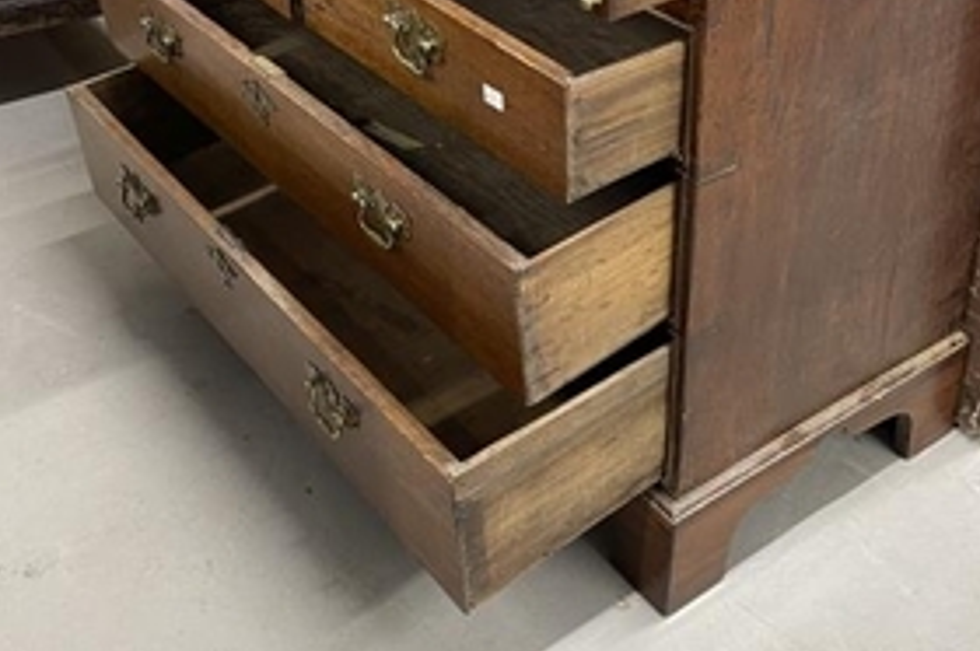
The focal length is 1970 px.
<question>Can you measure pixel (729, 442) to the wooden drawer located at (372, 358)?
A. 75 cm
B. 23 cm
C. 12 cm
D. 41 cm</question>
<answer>D</answer>
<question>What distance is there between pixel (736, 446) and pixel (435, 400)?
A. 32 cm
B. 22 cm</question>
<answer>A</answer>
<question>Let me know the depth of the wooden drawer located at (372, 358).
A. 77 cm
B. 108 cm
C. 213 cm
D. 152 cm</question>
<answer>C</answer>
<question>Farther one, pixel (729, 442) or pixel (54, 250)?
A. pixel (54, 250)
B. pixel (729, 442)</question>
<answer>A</answer>
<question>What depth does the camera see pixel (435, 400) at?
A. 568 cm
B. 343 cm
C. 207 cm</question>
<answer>C</answer>
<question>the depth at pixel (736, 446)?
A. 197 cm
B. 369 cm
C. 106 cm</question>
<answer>A</answer>
